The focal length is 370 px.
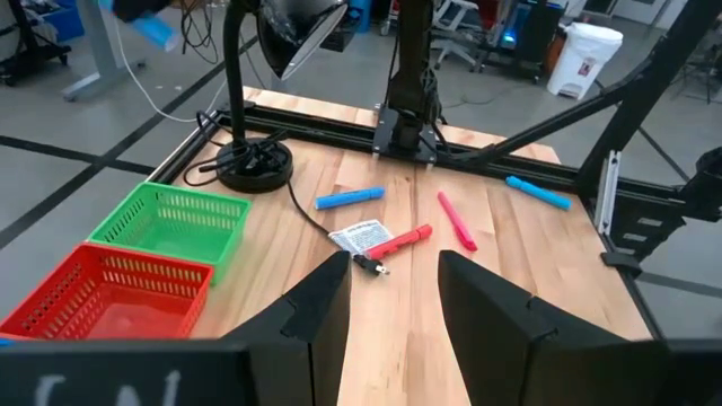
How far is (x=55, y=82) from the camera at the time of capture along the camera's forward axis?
2366mm

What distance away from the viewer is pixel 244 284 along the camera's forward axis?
456mm

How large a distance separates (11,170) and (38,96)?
0.774m

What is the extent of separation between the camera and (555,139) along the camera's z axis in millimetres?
2866

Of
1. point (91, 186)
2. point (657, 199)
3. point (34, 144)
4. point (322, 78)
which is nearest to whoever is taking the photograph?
point (657, 199)

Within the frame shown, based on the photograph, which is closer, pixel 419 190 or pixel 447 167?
pixel 419 190

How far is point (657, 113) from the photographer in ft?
12.135

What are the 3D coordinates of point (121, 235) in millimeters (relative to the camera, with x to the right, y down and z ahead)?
(-301, 36, 448)

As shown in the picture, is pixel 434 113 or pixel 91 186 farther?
pixel 91 186

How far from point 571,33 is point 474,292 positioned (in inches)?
160.63

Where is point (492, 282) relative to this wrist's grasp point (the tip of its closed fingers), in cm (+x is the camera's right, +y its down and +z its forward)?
(1.9, -0.2, -2.7)

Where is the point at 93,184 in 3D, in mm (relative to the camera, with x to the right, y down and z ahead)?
(-1300, -106, 1733)

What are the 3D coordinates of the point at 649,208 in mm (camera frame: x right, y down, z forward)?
(570, 3, 723)

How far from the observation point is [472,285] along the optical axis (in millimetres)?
81

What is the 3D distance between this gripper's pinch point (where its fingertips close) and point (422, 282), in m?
0.406

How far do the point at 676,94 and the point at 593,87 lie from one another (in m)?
1.545

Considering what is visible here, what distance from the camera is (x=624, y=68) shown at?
3.928 m

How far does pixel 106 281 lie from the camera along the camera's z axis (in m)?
0.424

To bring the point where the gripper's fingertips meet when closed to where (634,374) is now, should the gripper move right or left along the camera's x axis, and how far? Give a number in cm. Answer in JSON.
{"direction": "right", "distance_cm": 1.9}

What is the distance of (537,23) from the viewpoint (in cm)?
351.2

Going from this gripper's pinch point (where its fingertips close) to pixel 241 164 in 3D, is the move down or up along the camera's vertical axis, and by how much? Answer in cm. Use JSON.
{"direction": "up", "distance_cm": 8.7}

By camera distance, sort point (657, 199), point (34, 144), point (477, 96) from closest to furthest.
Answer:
point (657, 199) < point (34, 144) < point (477, 96)

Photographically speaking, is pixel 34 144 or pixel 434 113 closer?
pixel 434 113

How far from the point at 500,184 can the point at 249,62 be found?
108.39 inches

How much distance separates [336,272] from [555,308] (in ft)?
0.155

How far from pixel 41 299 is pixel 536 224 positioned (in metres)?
0.681

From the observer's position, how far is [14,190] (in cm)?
163.5
